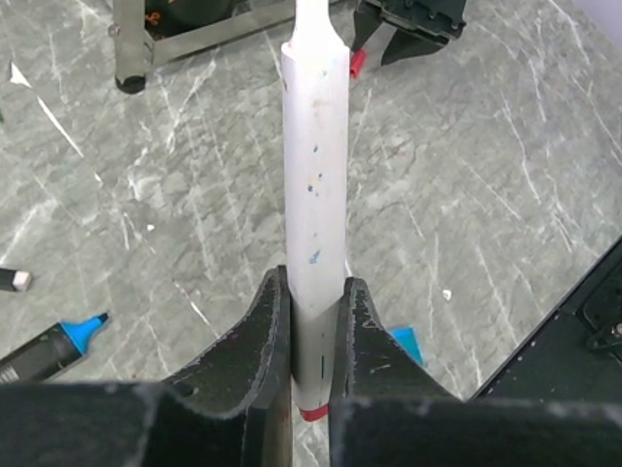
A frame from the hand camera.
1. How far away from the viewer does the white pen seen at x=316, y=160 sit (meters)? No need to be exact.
0.11 meters
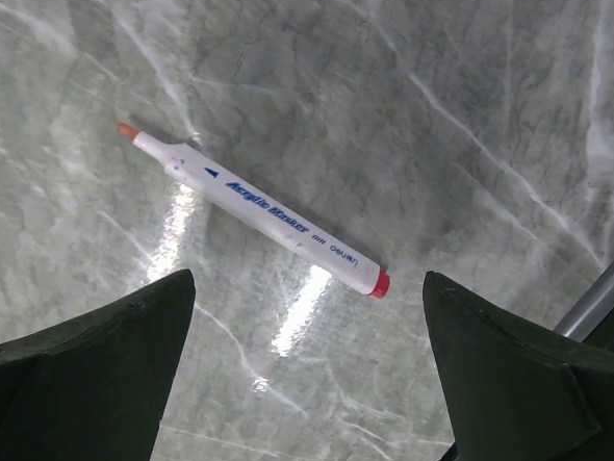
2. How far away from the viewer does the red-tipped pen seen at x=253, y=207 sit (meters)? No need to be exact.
0.15 meters
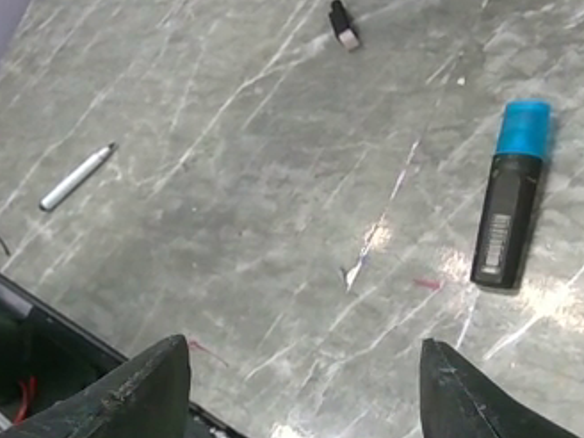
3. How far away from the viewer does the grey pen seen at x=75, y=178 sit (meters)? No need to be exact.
0.60 meters
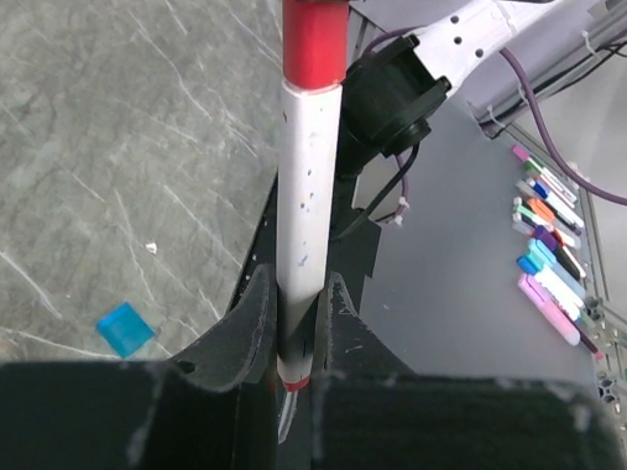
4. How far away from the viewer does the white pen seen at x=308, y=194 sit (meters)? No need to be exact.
0.11 meters
